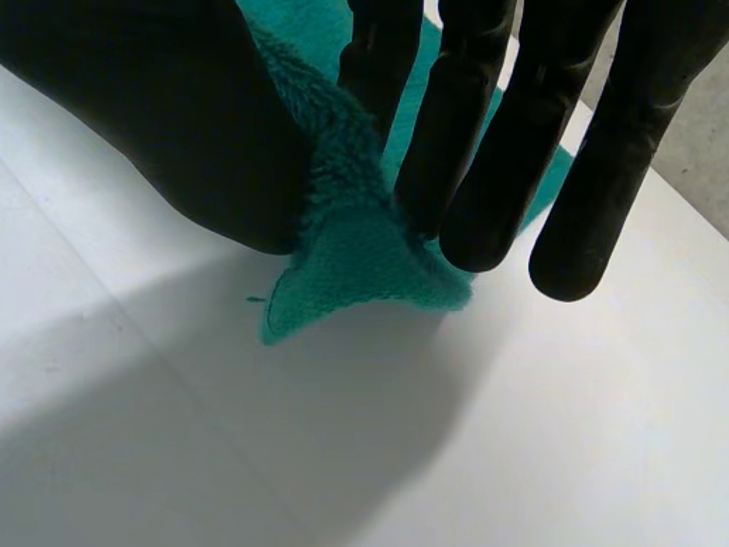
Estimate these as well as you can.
What distance separates the spot at [7, 168] from the spot at [475, 529] in cm?
Estimated: 16.9 centimetres.
How far into the scene is the spot at [205, 395], counting from the camera in cm?
It's 14.6 centimetres away.
What is the depth value of the spot at [225, 307] in cm?
16.7 centimetres from the camera.
Is distance camera to the spot at [475, 529] smaller than 9.8 centimetres?
no
How far apart are the spot at [225, 307] and the spot at [205, 395] in real space, point to point in cm?
Looks like 3.0 centimetres.
Say the depth of the spot at [240, 331]. (in cm)
Looks like 16.4 centimetres.
